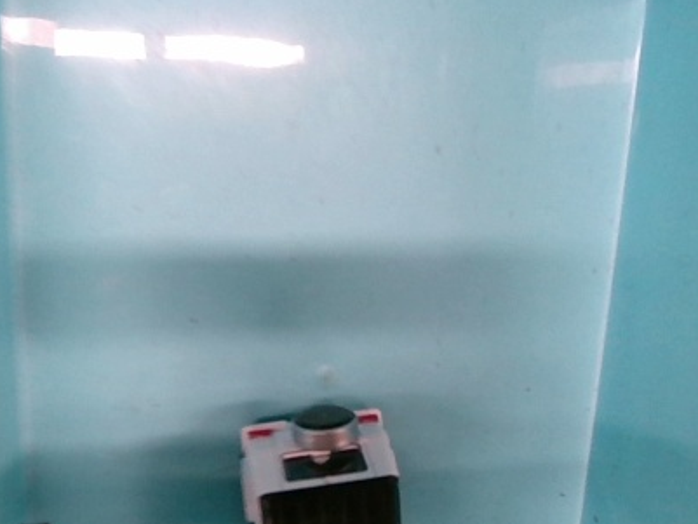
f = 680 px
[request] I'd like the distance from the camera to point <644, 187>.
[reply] 25.0 cm.
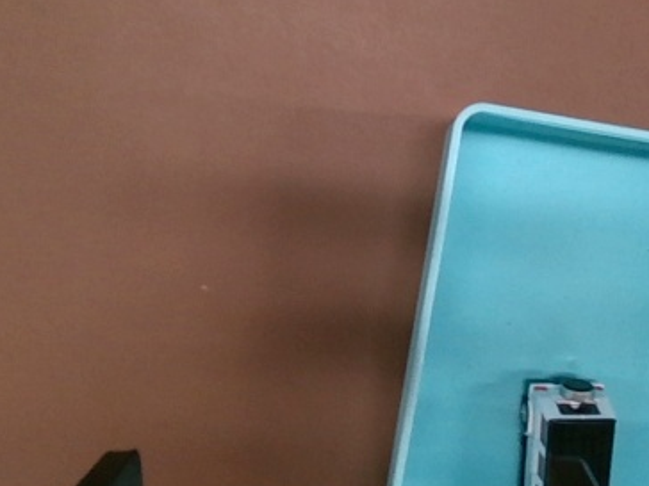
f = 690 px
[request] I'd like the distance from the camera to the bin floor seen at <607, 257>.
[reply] 44.2 cm.
